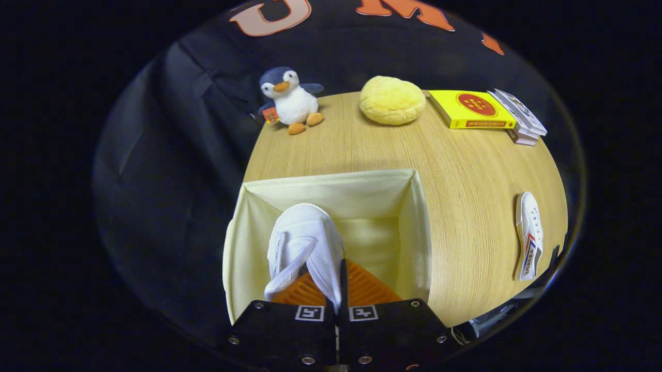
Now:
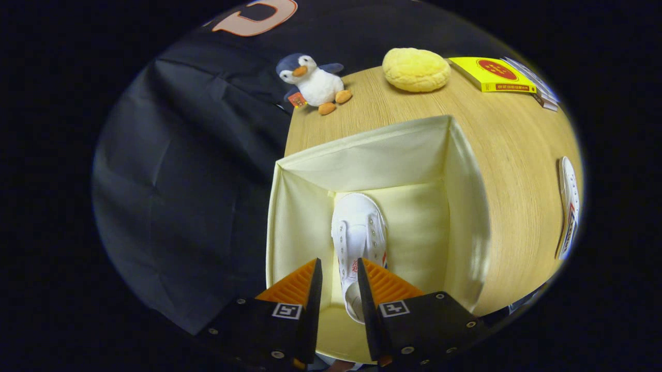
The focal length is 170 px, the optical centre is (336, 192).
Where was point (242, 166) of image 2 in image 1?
[203, 170]
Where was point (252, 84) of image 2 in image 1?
[233, 87]
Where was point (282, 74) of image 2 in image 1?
[264, 86]
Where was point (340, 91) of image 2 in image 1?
[313, 113]
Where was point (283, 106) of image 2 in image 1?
[255, 116]
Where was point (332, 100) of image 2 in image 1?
[303, 121]
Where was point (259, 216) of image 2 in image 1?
[212, 224]
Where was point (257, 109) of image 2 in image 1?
[230, 114]
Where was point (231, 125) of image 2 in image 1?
[202, 126]
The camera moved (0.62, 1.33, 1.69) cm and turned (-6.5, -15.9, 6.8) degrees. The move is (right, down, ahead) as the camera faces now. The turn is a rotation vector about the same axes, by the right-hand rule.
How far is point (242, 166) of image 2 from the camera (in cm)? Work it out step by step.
Same point in image 1: (203, 170)
Lens distortion: too large to triangulate
Depth ~ 66.7 cm
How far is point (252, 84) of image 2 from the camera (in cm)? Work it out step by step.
Same point in image 1: (233, 87)
Lens distortion: too large to triangulate
Depth ~ 52.8 cm
